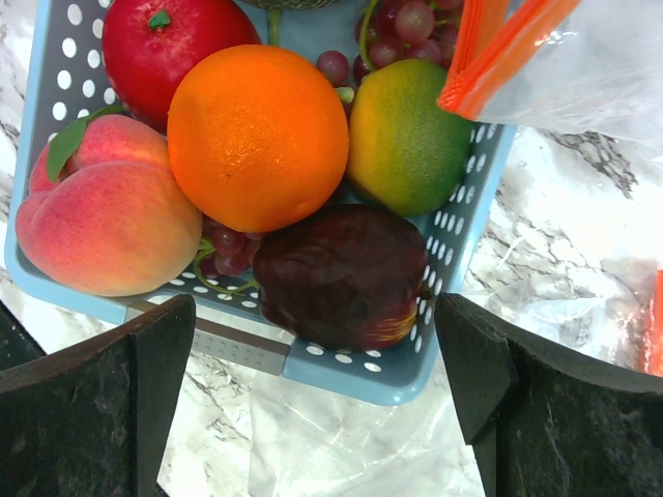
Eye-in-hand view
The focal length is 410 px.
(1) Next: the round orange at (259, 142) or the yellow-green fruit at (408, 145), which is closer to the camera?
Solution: The round orange.
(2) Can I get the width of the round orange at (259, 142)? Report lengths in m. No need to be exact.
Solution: About 0.07 m.
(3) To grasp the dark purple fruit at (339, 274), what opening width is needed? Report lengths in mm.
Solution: About 79 mm.
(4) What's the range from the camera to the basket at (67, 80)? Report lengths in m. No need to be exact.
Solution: About 0.19 m.
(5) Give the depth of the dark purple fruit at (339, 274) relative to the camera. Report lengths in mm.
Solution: About 179 mm.
